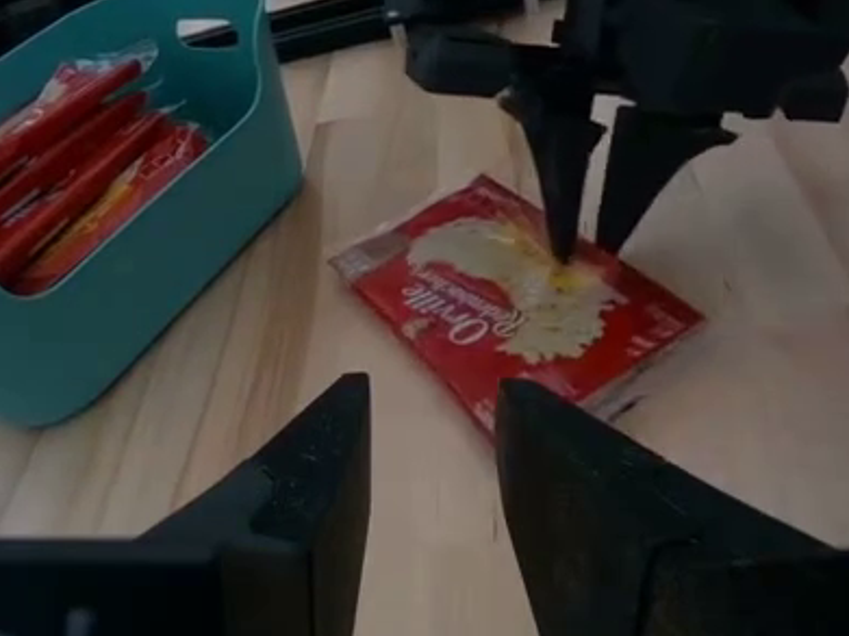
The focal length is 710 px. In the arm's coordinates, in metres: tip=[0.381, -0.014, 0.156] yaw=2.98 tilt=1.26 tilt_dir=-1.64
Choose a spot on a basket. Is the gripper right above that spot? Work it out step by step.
Basket: at (31, 354)
Where the gripper would land: below the image
Gap right in the image ≈ -0.208 m
Gap up in the image ≈ 0.165 m
Image right, in the arm's axes = (cos(yaw), sin(yaw)) = (cos(2.98), sin(2.98)) = (-0.987, 0.161)
Image up, in the arm's axes = (-sin(yaw), cos(yaw)) = (-0.161, -0.987)
Move = gap right · image right + gap up · image up = -0.208 · (-0.987, 0.161) + 0.165 · (-0.161, -0.987) = (0.179, -0.196) m
Target = tip + move = (0.381, -0.014) + (0.179, -0.196) = (0.560, -0.210) m
Length of the move = √(0.179² + (-0.196)²) = 0.265 m
Lined up (within 0.02 m)? 0.265 ≥ 0.02, so no
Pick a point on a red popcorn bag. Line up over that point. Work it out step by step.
Red popcorn bag: at (498, 313)
Where the gripper would land: below the image
Gap right in the image ≈ 0.007 m
Gap up in the image ≈ 0.175 m
Image right, in the arm's axes = (cos(yaw), sin(yaw)) = (cos(2.98), sin(2.98)) = (-0.987, 0.161)
Image up, in the arm's axes = (-sin(yaw), cos(yaw)) = (-0.161, -0.987)
Move = gap right · image right + gap up · image up = 0.007 · (-0.987, 0.161) + 0.175 · (-0.161, -0.987) = (-0.035, -0.172) m
Target = tip + move = (0.381, -0.014) + (-0.035, -0.172) = (0.346, -0.186) m
Length of the move = √((-0.035)² + (-0.172)²) = 0.176 m
Lined up to begin with (within 0.02 m)? 0.176 ≥ 0.02, so no
